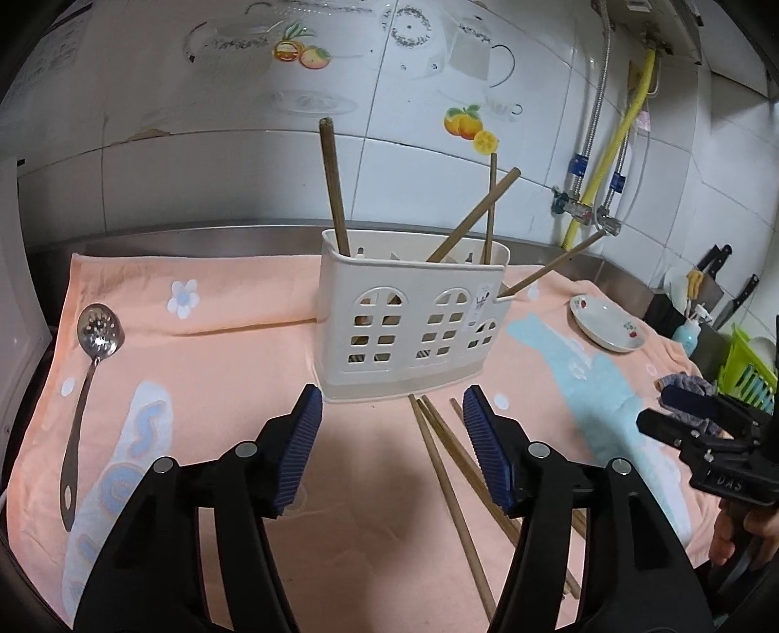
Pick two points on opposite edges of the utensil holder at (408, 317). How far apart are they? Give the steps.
True span ≈ 15.5 cm
Edges: (408, 395), (417, 234)
Span in pixels = √((417 - 408)² + (395 - 234)²) = 161 px
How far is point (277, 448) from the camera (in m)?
0.075
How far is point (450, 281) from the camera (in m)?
0.229
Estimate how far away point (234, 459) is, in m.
0.067
